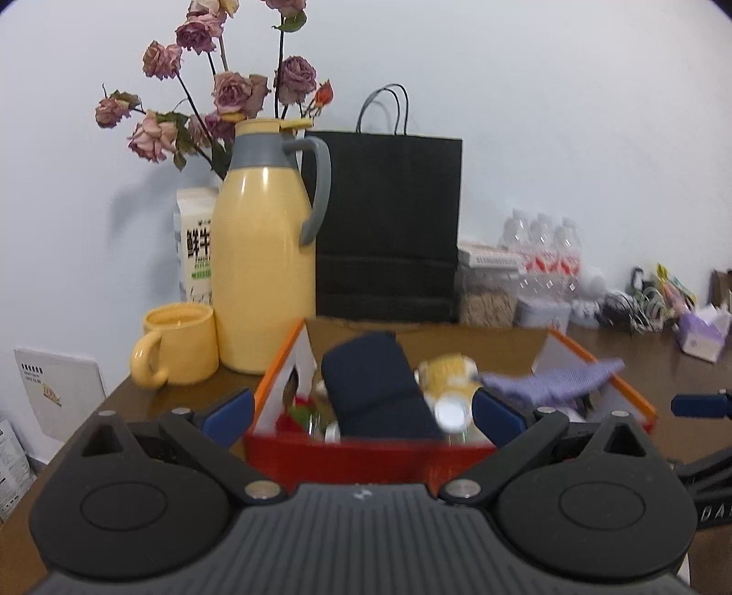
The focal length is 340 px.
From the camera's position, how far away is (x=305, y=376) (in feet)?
1.209

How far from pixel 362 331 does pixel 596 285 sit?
0.553m

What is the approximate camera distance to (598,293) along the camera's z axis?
0.630 metres

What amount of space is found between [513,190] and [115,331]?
3.092ft

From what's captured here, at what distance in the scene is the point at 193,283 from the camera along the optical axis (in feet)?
1.497

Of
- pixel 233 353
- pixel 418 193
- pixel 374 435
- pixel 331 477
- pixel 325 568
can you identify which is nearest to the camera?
pixel 325 568

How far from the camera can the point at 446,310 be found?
0.558 m

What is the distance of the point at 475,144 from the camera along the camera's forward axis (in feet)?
1.946

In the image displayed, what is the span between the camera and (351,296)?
21.54 inches

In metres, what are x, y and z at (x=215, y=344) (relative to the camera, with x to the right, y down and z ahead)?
(-0.190, 0.048, 0.403)

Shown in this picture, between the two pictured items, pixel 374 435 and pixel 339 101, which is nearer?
pixel 374 435

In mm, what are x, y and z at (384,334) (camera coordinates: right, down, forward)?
(17, 25, 297)

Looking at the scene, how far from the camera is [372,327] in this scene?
0.413 meters

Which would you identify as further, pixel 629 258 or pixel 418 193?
pixel 629 258

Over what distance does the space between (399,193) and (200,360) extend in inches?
14.75

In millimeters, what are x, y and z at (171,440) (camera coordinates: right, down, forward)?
(-52, 36, 76)

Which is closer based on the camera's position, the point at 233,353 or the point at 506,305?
the point at 233,353

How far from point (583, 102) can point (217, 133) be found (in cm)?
75.9

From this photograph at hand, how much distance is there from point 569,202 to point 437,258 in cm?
38.1

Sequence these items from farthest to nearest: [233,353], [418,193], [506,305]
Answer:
1. [506,305]
2. [418,193]
3. [233,353]

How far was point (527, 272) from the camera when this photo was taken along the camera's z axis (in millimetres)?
619

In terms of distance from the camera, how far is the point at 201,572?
3.5 centimetres

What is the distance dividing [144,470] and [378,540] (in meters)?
0.050
